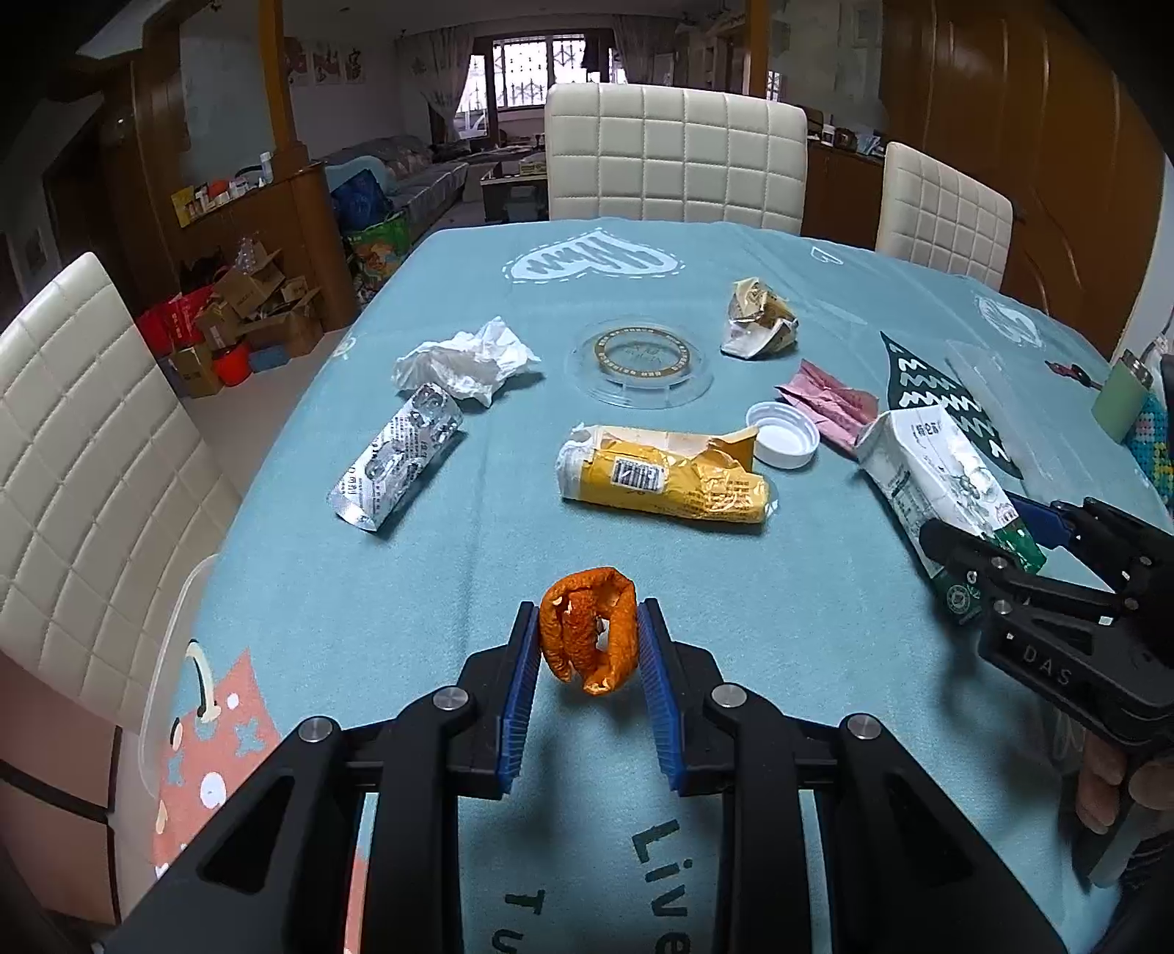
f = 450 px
The side of the image the white tissue must move toward to reach the white cap at [789, 439] is the right.
The position of the white tissue at [470, 365], relative to the gold snack wrapper at [629, 468] in the camera's left/right, up/down and forward/back directions, is 3.1 in to the left, 2.3 in up and 2.0 in forward.
